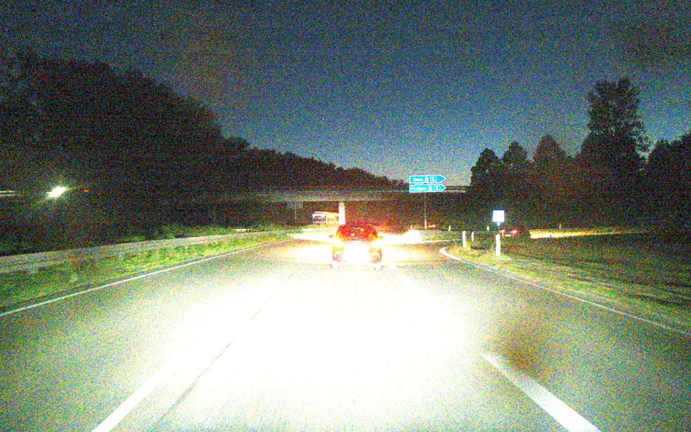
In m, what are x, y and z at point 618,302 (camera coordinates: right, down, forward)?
(5.53, 1.68, 13.33)

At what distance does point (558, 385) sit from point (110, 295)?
31.4 feet

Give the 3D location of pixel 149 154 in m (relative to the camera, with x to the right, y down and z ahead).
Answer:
(-20.35, -6.08, 68.71)

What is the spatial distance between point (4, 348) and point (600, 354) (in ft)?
23.3

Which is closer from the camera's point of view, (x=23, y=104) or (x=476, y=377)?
(x=476, y=377)

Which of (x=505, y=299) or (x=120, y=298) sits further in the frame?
(x=505, y=299)

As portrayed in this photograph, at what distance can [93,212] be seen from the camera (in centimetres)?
6315

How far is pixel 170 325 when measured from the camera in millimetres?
9666

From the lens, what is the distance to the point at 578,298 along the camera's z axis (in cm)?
1417

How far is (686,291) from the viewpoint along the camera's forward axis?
15.7 metres

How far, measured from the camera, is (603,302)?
13424 millimetres

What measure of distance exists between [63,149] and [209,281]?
5804 centimetres

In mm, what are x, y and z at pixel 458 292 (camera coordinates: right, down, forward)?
(2593, 1670, 15144)

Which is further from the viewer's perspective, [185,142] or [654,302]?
[185,142]

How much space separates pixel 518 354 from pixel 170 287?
925 centimetres

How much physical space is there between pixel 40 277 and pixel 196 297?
3.94 meters

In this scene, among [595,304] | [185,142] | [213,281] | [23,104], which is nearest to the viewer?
[595,304]

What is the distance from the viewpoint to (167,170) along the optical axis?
2740 inches

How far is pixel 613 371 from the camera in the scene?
7012 mm

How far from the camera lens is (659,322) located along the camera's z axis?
10.7 m

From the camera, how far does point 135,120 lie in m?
72.3

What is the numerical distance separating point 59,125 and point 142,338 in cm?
6929

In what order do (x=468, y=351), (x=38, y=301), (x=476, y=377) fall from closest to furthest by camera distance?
(x=476, y=377)
(x=468, y=351)
(x=38, y=301)
